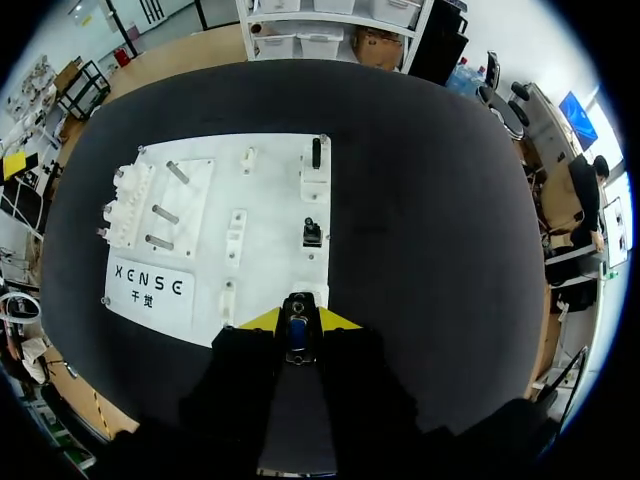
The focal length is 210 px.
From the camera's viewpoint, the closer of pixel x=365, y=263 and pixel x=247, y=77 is pixel x=365, y=263.
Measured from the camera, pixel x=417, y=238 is 220 mm away.
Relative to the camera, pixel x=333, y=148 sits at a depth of 247 mm.
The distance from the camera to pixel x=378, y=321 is 196 mm.
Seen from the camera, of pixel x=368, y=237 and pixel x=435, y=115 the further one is pixel x=435, y=115.
